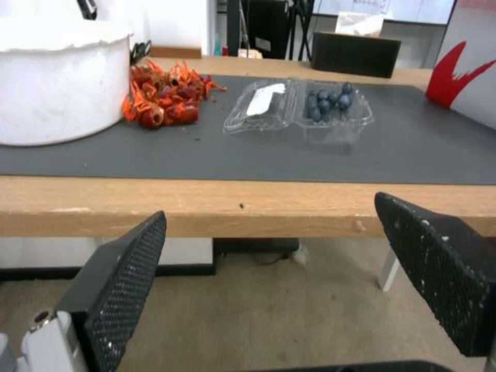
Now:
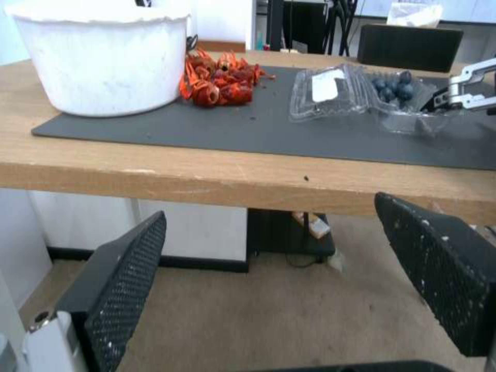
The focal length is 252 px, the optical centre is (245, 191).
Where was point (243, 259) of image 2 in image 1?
[210, 261]
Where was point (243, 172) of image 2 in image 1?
[180, 203]
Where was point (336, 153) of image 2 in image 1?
[274, 175]
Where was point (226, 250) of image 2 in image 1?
[191, 254]
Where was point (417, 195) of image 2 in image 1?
[343, 215]
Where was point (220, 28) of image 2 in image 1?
[174, 33]
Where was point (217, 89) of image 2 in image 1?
[161, 110]
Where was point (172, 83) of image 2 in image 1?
[114, 105]
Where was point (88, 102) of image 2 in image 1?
[17, 131]
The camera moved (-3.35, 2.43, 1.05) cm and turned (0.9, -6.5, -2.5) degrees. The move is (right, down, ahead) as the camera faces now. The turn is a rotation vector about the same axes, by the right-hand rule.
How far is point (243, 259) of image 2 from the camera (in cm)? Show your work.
Match in image 1: (210, 261)
Lens distortion: small, but non-square pixels can throw off triangulation
Depth ≈ 117.0 cm
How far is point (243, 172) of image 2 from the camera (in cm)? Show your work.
Match in image 1: (180, 203)
Lens distortion: small
With the camera's turn undone = (180, 203) rotated by (-0.9, 6.5, 2.5) degrees = (209, 204)
Parallax in x = 209 - 243 = -34 px
Pixels from centre = 209 - 245 = -36 px
Depth = (focal length * move right - pixels from centre * move ahead) / parallax = (252 * (-3.35) - (-36) * 1.05) / (-34) = (-844.2 - (-37.8)) / (-34) = -806.4 / (-34) = 23.7 cm
